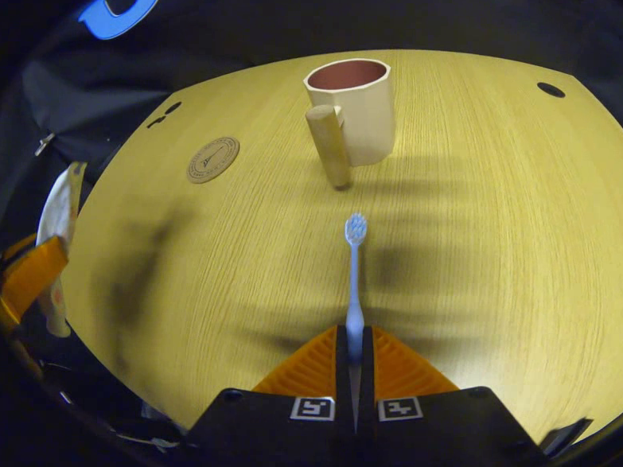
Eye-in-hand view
1. Can you tell how far point 506,214 is from the camera? I need it in cm.
About 17.9cm.
2. nearer the camera? point 308,56 or point 173,281
Point 173,281 is closer.
3. Let me know whether point 321,239 is farther from the camera than 50cm. Yes or no?
no
4. Point 180,264 is how far from the camera? I need it in cm.
I'd say 27.1cm.
5. Which sits closer to the camera, point 440,298 or point 221,80, in this frame?
That's point 440,298.
